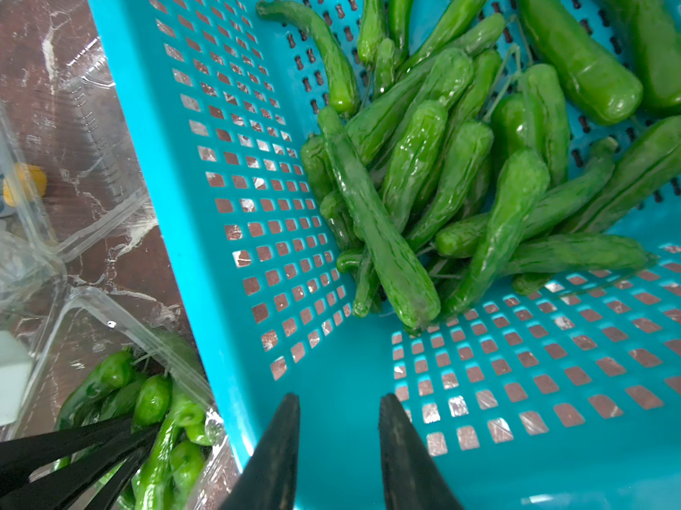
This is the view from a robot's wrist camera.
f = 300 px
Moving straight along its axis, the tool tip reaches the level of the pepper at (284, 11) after 169 mm.
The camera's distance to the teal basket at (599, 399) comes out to 100 mm.
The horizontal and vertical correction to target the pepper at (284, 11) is 36 mm left and 123 mm up.
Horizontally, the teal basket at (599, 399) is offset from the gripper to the right.
